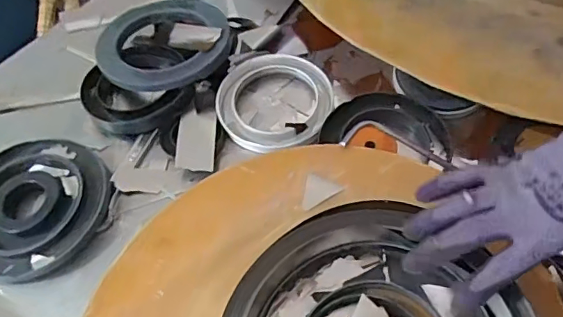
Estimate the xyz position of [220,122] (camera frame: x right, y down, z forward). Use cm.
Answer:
(-6.7, -4.0, 58.6)

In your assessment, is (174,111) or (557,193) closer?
(557,193)

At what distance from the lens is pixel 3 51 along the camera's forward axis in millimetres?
1554

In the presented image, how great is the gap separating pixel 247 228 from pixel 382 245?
0.12 meters

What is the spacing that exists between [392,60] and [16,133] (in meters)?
0.44

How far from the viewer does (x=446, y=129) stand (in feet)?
1.90

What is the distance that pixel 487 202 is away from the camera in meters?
0.36

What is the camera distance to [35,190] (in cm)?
56.3

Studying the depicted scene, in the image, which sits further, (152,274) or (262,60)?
(262,60)

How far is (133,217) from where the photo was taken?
0.55 m

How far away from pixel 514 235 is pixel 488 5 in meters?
0.35

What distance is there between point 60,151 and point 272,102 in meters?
0.24

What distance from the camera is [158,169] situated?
1.877 feet

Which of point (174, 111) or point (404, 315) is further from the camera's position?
point (174, 111)

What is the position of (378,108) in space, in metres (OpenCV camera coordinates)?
(0.112, -0.057, 0.567)

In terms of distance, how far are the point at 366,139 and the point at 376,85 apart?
0.10 m

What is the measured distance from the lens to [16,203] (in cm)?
55.8

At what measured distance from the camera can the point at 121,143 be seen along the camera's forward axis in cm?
60.3

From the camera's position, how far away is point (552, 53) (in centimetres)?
54.2

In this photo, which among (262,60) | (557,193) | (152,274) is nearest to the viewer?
(557,193)

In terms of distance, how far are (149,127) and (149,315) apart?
0.23m

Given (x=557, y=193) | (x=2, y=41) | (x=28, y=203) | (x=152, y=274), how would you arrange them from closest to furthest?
1. (x=557, y=193)
2. (x=152, y=274)
3. (x=28, y=203)
4. (x=2, y=41)

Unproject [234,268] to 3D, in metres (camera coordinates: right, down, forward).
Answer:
(-0.039, 0.097, 0.453)
